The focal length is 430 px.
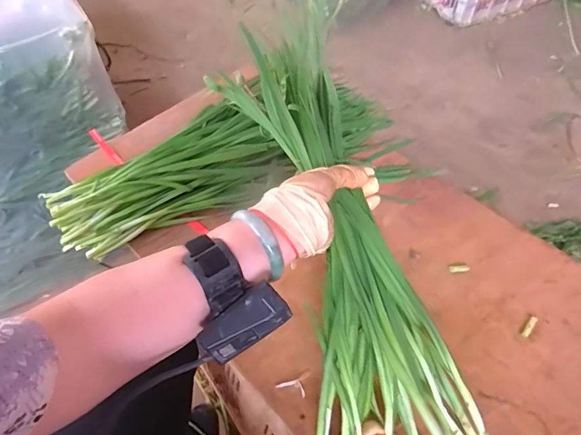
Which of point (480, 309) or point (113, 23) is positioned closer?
point (480, 309)

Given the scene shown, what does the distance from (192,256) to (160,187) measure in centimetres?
25.2

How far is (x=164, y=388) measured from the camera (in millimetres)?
827

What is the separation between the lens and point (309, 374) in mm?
476

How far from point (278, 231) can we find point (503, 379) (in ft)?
1.024

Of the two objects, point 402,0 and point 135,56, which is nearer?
point 135,56

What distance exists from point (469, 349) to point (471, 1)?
1.459 metres

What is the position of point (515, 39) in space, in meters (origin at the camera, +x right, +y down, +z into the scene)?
(0.767, -0.609, 1.612)

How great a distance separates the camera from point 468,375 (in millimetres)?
487

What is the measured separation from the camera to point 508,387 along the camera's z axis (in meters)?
0.479

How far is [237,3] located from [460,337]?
1.639 m

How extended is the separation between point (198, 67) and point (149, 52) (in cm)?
35.0

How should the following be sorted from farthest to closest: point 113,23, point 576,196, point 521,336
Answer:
point 113,23
point 576,196
point 521,336

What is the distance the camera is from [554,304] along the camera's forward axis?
0.543 m

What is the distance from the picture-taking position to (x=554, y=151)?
1283mm

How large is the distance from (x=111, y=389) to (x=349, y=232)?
248mm

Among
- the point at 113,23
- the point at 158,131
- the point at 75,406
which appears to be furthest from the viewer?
the point at 113,23

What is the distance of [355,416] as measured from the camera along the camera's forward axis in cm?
38.0

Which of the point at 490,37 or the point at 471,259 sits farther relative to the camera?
the point at 490,37

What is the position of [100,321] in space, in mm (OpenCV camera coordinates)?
(-140, 76, 301)

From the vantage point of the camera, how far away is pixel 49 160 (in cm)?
78.5

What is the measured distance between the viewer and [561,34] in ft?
5.319

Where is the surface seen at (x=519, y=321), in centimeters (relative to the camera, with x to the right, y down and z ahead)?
(26.3, 12.2, 52.5)
